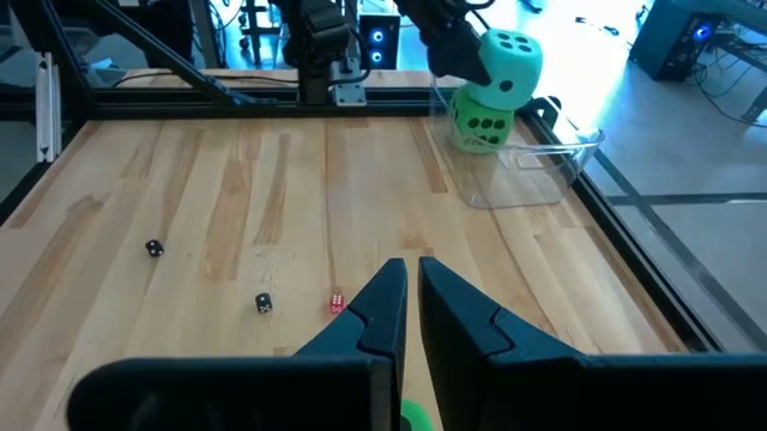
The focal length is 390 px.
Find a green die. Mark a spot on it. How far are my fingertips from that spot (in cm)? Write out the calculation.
Where the fingertips would meet: pixel (418, 279), depth ≈ 10.9 cm
Green die: pixel (483, 123), depth ≈ 55.7 cm
Ahead = object depth − fingertip depth = 55.7 − 10.9 = 44.8 cm
Right of the fingertips ≈ 13.6 cm
Down from the fingertips ≈ -14.5 cm
Distance = √(ahead² + right² + down²) = √(44.8² + 13.6² + (-14.5)²) = 49.0 cm
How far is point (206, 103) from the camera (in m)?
0.630
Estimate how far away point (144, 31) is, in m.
0.538
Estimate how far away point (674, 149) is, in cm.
227.2
